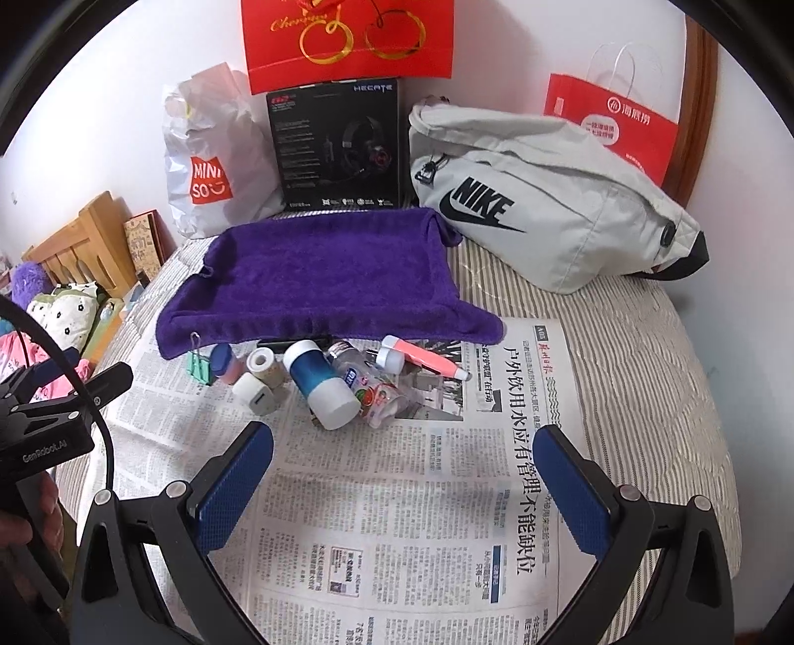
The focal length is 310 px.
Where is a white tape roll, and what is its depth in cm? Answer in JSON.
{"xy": [263, 363], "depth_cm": 27.5}
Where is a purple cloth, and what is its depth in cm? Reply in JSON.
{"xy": [370, 274], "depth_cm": 37.7}
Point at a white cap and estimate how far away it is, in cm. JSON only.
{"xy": [332, 402], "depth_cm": 22.5}
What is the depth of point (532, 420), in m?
0.252
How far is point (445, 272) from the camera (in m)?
0.332
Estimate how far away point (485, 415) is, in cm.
26.0
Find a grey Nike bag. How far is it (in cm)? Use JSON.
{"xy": [533, 189], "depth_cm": 30.6}
